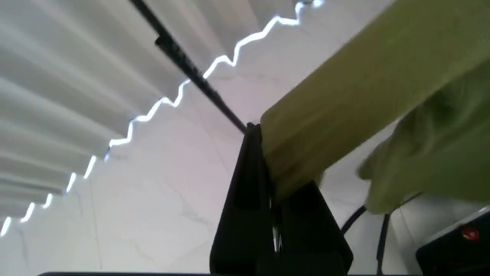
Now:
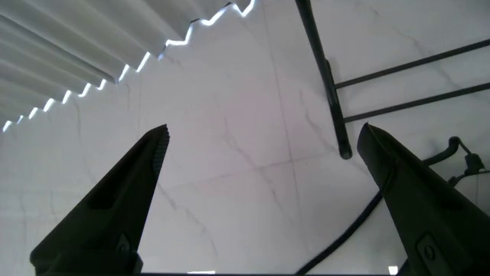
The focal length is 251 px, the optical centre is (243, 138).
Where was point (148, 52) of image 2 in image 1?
[93, 156]
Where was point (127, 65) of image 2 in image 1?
[73, 174]
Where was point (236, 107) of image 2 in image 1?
[188, 183]
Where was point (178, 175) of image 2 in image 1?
[148, 266]
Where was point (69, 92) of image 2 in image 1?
[9, 219]
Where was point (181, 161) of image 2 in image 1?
[148, 251]
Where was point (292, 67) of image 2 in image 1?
[227, 136]
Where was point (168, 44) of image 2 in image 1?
[111, 145]
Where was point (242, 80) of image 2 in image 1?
[187, 158]
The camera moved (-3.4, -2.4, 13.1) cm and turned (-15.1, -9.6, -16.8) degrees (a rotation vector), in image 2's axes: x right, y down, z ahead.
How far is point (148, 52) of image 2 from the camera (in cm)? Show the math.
Match in image 1: (93, 156)
Lens distortion: small
Corrected for the turn = (93, 156) rotated by (15.1, 9.6, 16.8) degrees = (151, 55)
Shift in x = 151 - 148 = 3 px, too small to triangulate
Depth ~ 147.6 cm
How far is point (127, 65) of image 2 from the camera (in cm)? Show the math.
Match in image 1: (73, 174)
Lens distortion: small
Corrected for the turn = (73, 174) rotated by (15.1, 9.6, 16.8) degrees = (132, 67)
Shift in x = 132 - 127 = 5 px, too small to triangulate
Depth ~ 155.9 cm
